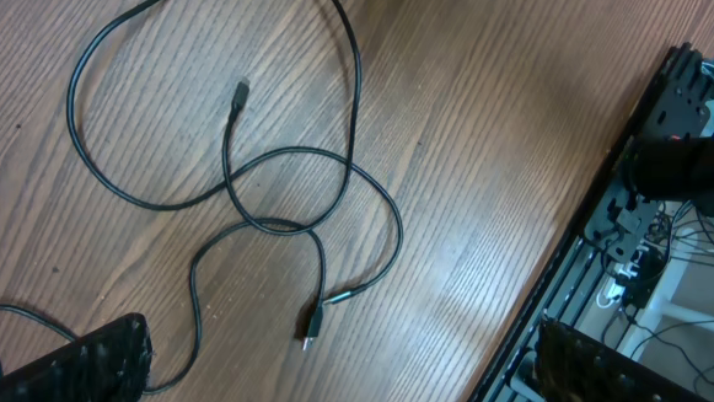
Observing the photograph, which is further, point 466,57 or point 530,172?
point 530,172

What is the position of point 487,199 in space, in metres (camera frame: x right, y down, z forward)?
(0.136, -0.001, 0.420)

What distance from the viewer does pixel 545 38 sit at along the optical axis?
1.389 feet

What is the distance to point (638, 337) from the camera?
1590 millimetres

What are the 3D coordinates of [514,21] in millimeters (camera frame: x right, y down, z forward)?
(163, -187, 414)

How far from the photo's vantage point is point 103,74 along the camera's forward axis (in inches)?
12.89

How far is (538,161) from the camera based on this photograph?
432 mm

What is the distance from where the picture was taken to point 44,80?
31.7cm

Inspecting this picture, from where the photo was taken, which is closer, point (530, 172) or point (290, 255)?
point (290, 255)

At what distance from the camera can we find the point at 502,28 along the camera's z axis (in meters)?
0.41

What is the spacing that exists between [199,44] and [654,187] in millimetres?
451

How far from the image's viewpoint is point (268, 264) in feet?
1.22

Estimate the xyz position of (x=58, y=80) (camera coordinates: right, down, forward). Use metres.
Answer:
(-0.246, -0.099, 0.320)

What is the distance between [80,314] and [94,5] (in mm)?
260

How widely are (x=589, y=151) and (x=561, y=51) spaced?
11.5cm

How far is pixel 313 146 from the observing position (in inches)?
14.70

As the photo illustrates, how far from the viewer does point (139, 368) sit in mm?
90

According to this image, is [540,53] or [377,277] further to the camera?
[540,53]

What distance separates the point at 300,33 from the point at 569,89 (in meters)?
0.29

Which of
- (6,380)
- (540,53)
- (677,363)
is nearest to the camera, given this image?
(6,380)

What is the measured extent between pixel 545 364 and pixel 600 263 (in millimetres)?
413

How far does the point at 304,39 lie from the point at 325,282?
8.95 inches

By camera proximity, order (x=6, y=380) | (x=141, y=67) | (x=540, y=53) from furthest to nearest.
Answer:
(x=540, y=53) → (x=141, y=67) → (x=6, y=380)
